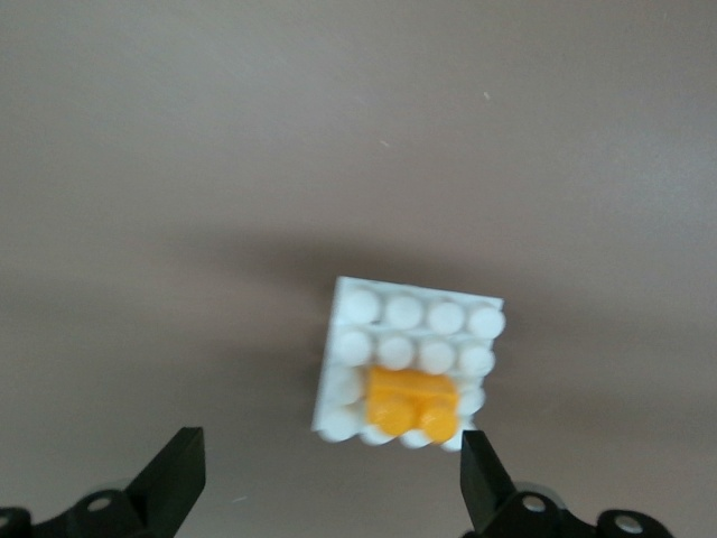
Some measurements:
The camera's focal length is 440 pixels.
Input: depth from camera for the spot at pixel (x=465, y=128)
Report lengths in centimetres.
Output: 30.2
Input: I want to know how far the spot at pixel (x=235, y=513) is from the camera. Report lengths in centimetres.
Output: 36.4
Input: Tell me how far into the scene the spot at pixel (x=112, y=272) sits, measured from the camera. Report lengths in centimetres.
Output: 29.9
